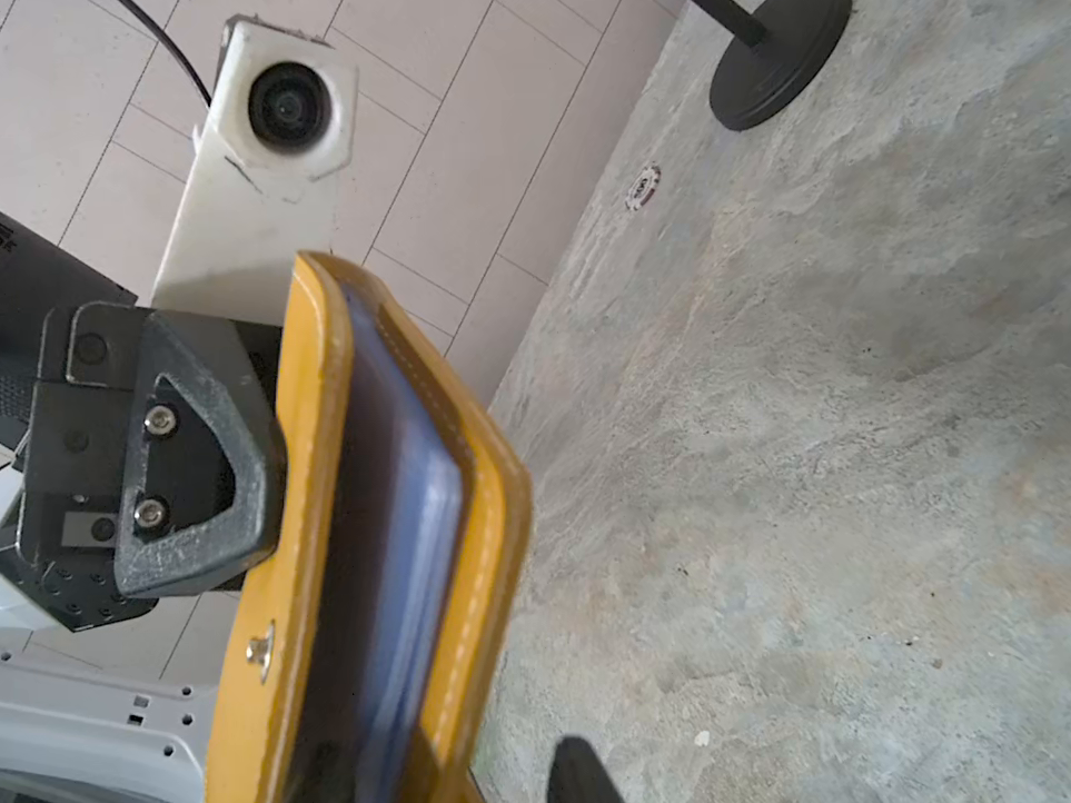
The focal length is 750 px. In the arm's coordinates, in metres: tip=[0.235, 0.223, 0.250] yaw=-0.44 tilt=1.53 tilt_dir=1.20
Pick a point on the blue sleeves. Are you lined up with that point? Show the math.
Blue sleeves: at (404, 536)
Where the gripper would land if it went straight down: (447, 770)
Error right in the picture ≈ 0.016 m, after correcting for the viewing angle (in raw pixels, the point is left of the landing spot)
Error up in the picture ≈ 0.016 m
Picture right, in the arm's axes = (cos(yaw), sin(yaw)) = (cos(-0.44), sin(-0.44)) = (0.905, -0.426)
Picture up, in the arm's axes = (-sin(yaw), cos(yaw)) = (0.426, 0.905)
Move = error right · picture right + error up · picture up = 0.016 · (0.905, -0.426) + 0.016 · (0.426, 0.905) = (0.021, 0.008) m
New position = tip + move = (0.235, 0.223) + (0.021, 0.008) = (0.256, 0.231) m
Distance to move = √(0.021² + 0.008²) = 0.022 m
Lined up (within 0.02 m)? 0.022 ≥ 0.02, so no
